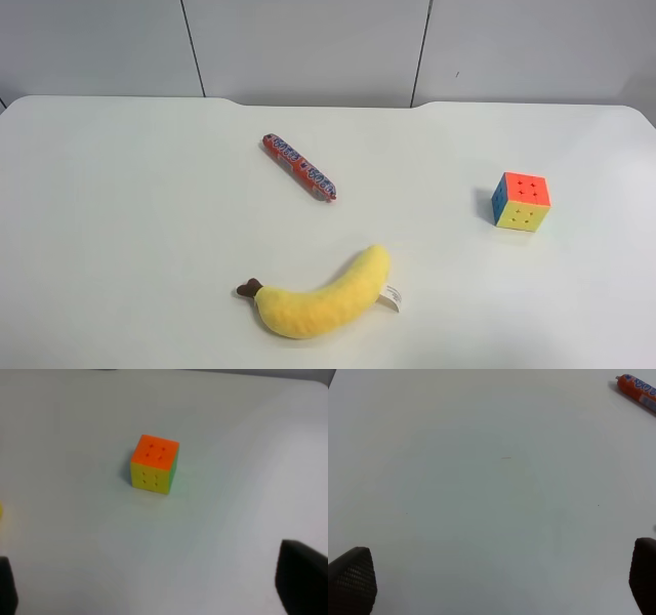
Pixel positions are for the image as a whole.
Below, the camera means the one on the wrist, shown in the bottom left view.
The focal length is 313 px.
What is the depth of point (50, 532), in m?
0.400
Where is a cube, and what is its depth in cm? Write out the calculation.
Position in the image: (154, 463)
Opposite edges: (147, 490), (159, 437)
Apparent span = sqrt((159 - 147)^2 + (490 - 437)^2) = 54 px
Physical span: about 7.3 cm
Depth = focal length * physical span / apparent span = 313 * 7.3 / 54 = 42.3 cm
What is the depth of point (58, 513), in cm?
41.6
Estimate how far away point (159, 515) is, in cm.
41.4
